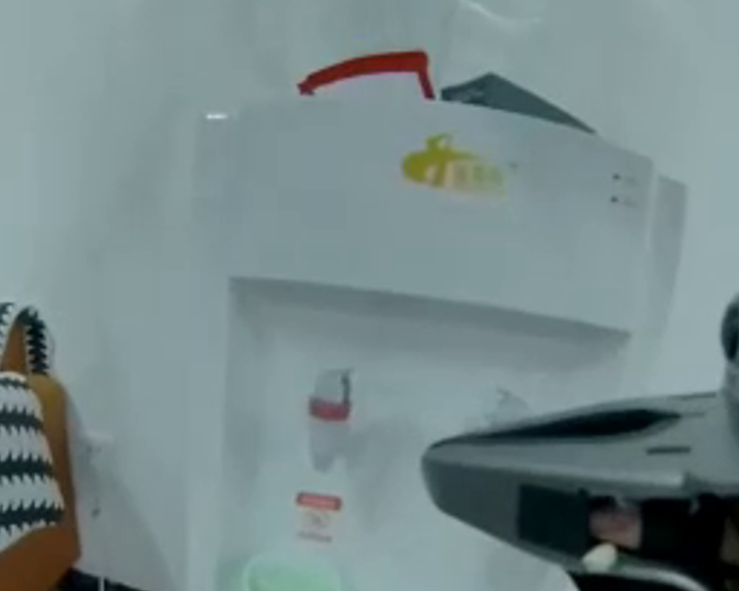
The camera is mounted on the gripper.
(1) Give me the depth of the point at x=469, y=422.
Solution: 29.0 centimeters
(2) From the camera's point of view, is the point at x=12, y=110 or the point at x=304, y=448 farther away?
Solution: The point at x=12, y=110
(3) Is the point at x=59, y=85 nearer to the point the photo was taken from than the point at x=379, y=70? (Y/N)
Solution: N
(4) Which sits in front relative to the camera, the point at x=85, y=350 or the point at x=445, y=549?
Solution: The point at x=445, y=549
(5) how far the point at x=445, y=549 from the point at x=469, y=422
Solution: 10.1 centimeters
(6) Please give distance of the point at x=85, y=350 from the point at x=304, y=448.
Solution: 47.8 centimeters
